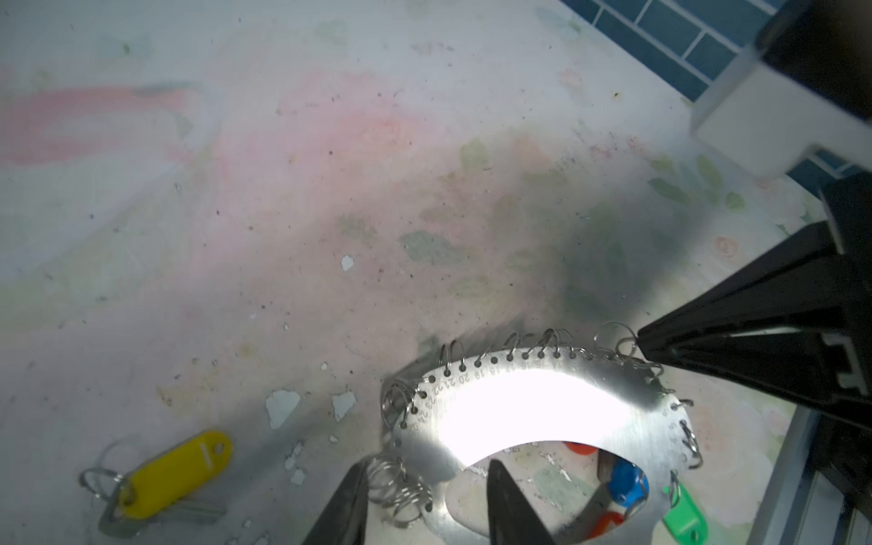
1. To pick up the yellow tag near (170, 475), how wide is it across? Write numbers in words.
One inch
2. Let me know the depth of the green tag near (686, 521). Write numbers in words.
Seven inches
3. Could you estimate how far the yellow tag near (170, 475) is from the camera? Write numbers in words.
Six inches
